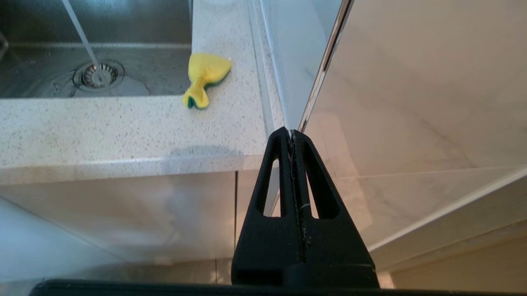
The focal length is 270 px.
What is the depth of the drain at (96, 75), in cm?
63.3
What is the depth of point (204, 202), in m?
0.440
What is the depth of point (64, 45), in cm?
67.8
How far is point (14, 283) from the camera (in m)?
0.872
